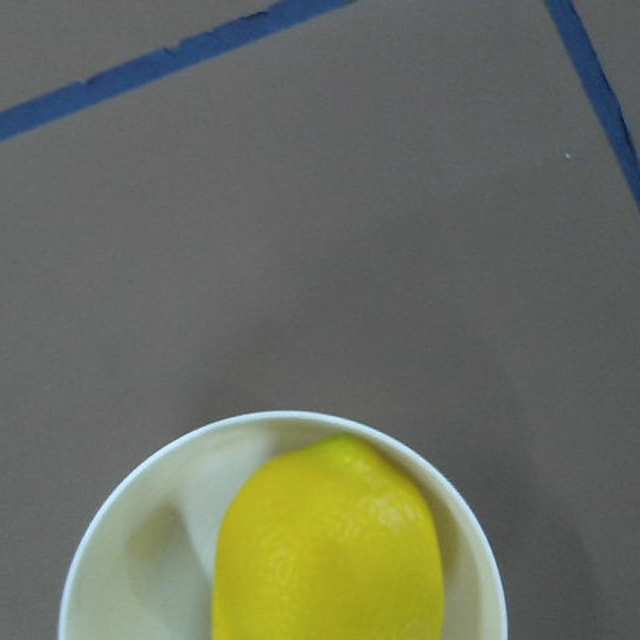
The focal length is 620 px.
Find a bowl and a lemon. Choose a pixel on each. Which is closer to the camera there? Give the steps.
Bowl: at (139, 579), depth ≈ 18.3 cm
Lemon: at (328, 552), depth ≈ 15.6 cm
Compare the depths: 15.6 < 18.3
Closer to the camera: lemon
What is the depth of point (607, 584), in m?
0.208
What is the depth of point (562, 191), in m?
0.215
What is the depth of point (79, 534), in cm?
20.4
